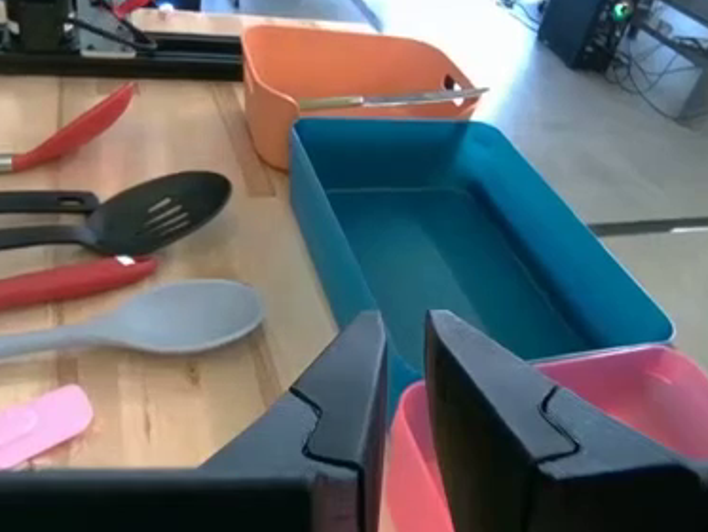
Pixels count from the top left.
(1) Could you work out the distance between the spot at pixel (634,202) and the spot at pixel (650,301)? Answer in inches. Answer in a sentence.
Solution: Measured in 3D, the distance from the spot at pixel (634,202) to the spot at pixel (650,301) is 87.0 in.
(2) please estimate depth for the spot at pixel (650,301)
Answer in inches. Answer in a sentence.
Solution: The spot at pixel (650,301) has a depth from the camera of 15.1 in.
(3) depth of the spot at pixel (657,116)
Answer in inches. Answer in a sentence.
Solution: Measured from the camera, the spot at pixel (657,116) is 121.2 in away.
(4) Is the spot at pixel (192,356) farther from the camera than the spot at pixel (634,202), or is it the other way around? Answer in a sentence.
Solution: From the camera's viewpoint, the farther of the spot at pixel (192,356) and the spot at pixel (634,202) is the spot at pixel (634,202).
